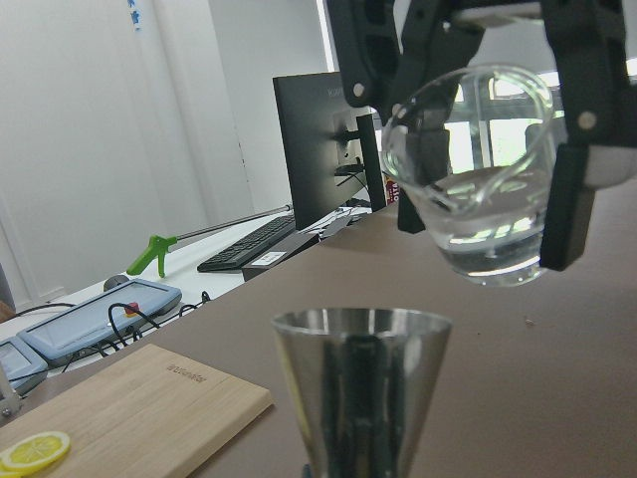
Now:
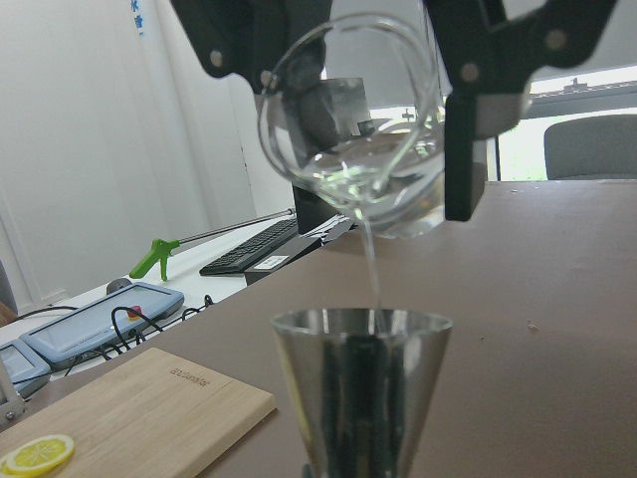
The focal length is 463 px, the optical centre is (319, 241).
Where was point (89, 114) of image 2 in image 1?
[85, 110]
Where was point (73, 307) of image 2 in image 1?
[70, 304]
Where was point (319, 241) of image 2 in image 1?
[317, 237]
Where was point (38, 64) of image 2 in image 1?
[34, 60]
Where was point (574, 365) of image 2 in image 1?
[571, 361]
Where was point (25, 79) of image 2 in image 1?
[21, 75]
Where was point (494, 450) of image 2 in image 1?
[490, 445]
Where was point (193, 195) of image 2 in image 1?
[191, 192]
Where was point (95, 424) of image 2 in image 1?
[91, 421]
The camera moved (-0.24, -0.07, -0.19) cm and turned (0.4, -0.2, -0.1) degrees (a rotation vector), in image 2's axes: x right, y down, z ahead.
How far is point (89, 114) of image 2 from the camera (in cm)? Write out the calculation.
Same point in image 1: (85, 110)
Lens distortion: small
Without the rotation = (85, 110) rotated by (-0.4, 0.2, 0.1) degrees = (88, 113)
Parallax in x = 88 - 89 = -1 px, too small to triangulate
Estimated depth ≈ 249.1 cm
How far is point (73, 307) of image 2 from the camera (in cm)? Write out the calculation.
Same point in image 1: (70, 304)
Lens distortion: small
Without the rotation = (70, 304) rotated by (-0.4, 0.2, 0.1) degrees = (72, 307)
Parallax in x = 72 - 73 = -1 px, too small to triangulate
Estimated depth ≈ 116.7 cm
